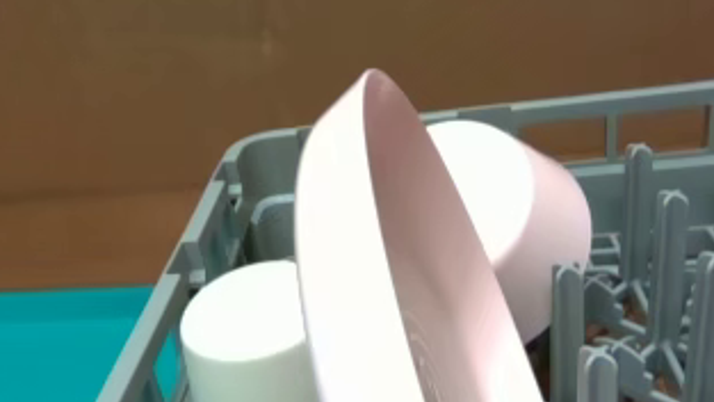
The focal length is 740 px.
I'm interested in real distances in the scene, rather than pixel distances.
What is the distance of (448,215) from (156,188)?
472 mm

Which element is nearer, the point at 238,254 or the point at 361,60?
the point at 238,254

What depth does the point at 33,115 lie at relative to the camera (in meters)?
0.66

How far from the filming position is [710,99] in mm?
420

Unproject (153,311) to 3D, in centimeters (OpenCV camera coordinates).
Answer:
(-8.2, 4.5, 29.0)

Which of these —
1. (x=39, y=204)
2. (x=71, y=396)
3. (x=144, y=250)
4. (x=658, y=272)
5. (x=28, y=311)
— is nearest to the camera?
(x=658, y=272)

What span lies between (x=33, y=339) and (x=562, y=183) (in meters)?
0.34

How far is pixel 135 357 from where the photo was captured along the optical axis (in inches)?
10.34

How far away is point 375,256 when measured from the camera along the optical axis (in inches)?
5.21

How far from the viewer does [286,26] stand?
1.965 ft

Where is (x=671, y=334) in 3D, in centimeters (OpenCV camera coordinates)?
(14.7, 6.3, 37.4)

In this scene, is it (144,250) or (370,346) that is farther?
(144,250)

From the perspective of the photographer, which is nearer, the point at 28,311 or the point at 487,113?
the point at 487,113

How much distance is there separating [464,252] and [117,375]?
129mm

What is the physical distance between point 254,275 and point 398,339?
0.533 ft

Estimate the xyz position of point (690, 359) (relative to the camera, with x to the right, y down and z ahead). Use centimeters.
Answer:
(13.3, 6.4, 31.9)

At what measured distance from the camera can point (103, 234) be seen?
1.963 feet

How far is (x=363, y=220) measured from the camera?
0.14 m

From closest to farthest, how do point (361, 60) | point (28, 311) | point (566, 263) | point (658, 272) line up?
point (566, 263) → point (658, 272) → point (28, 311) → point (361, 60)

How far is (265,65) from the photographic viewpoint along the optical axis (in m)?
0.61

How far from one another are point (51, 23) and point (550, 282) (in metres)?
0.49

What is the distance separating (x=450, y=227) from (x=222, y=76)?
0.41 meters

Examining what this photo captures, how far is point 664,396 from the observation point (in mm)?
339
